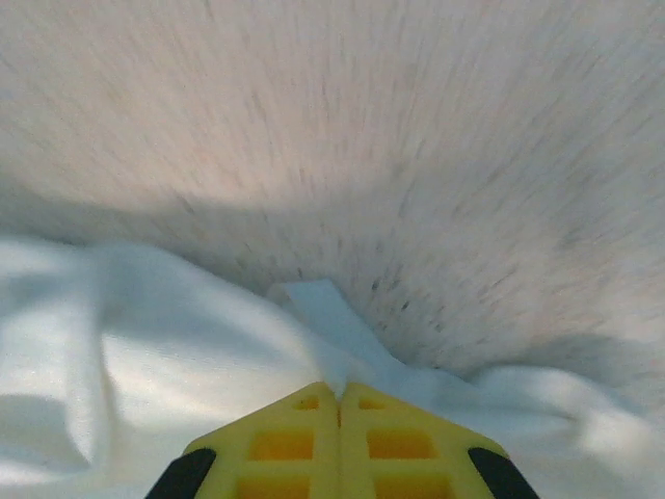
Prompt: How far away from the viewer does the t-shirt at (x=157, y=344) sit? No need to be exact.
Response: It's 0.16 m away.

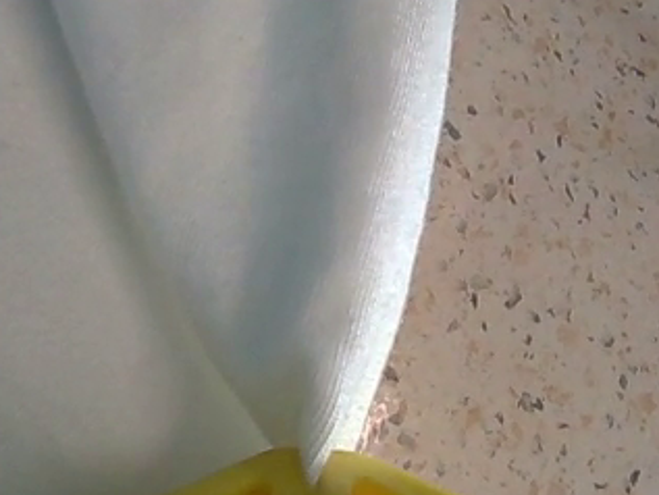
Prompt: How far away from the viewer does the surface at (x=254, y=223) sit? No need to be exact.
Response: It's 0.11 m away.

